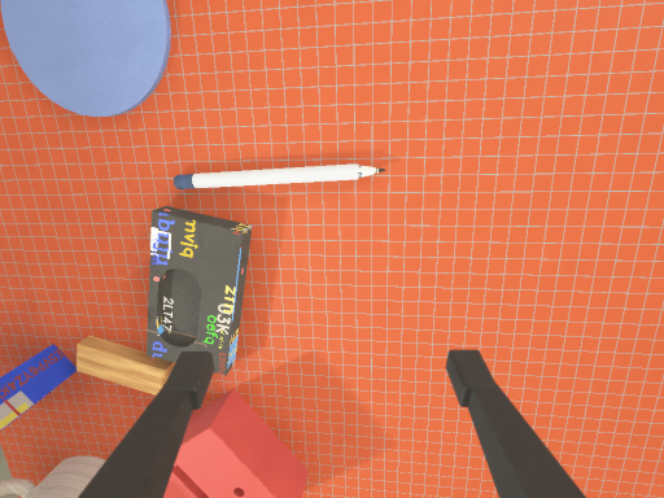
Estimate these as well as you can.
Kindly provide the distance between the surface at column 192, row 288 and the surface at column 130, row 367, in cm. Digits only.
7.6

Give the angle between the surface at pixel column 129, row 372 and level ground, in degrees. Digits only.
0

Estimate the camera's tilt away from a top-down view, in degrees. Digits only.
19

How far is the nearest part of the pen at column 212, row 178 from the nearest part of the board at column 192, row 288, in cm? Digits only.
1.3

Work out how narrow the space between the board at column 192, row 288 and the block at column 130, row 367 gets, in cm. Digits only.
0.9

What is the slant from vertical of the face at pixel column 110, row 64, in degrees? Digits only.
90

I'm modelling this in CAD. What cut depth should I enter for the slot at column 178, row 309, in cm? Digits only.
0.5

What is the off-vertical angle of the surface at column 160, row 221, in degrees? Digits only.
89

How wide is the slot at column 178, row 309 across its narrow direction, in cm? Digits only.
2.7

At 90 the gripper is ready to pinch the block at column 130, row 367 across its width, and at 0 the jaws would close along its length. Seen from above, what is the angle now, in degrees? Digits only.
14

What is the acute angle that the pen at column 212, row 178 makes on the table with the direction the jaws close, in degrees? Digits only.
4

